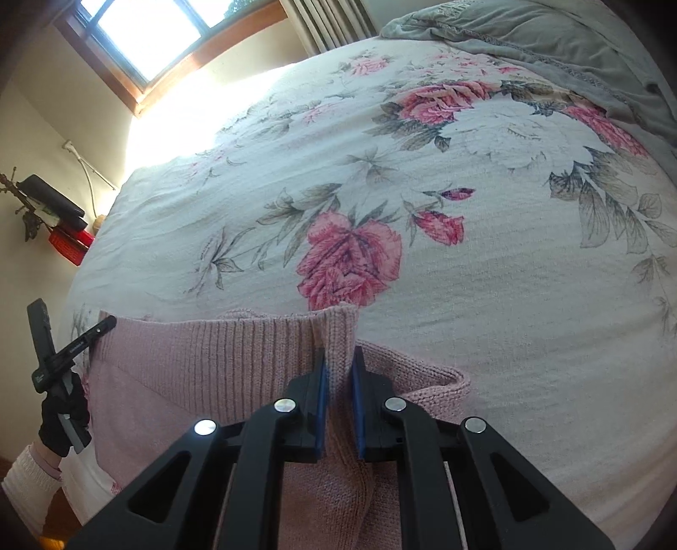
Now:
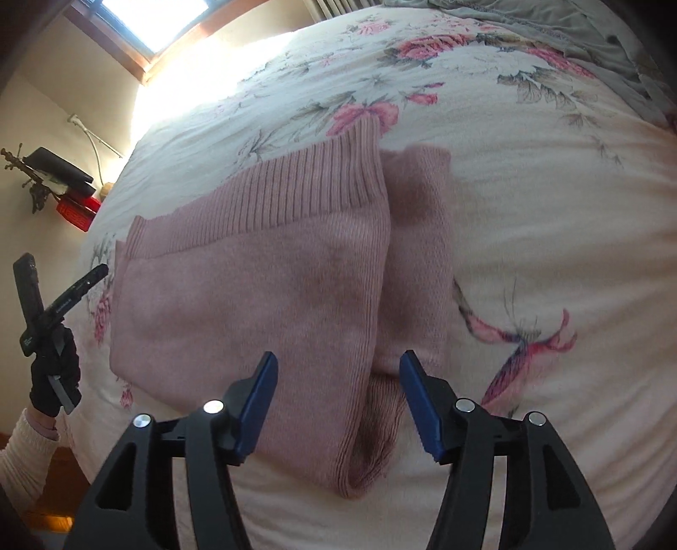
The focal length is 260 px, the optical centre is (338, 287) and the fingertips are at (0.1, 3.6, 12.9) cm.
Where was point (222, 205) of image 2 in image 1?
[176, 357]
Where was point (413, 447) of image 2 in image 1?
out of view
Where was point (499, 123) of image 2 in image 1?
[554, 297]
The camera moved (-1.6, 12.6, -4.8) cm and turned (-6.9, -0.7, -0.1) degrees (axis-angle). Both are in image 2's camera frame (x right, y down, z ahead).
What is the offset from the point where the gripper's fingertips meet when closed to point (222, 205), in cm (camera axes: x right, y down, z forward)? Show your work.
Same point in image 1: (176, 357)
Lens distortion: too large to triangulate
Estimated depth ~ 24.6 cm
Right of the camera ~ -12.3 cm
Down from the camera ~ -8.7 cm
Offset = (right, down, depth) - fingertips = (-12.3, -8.7, 24.6) - (0.1, 3.6, 12.9) = (-12.4, -12.3, 11.7) cm
Between the fingers? no
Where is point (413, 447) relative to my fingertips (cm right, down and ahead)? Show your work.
Same point in image 1: out of view, so can't triangulate
Estimated depth ~ 14.2 cm
Right of the camera ~ 4.9 cm
Down from the camera ~ 10.5 cm
Offset = (right, down, depth) - fingertips = (4.9, 10.5, 14.2) - (0.1, 3.6, 12.9) = (4.8, 6.9, 1.3) cm
Between the fingers? no
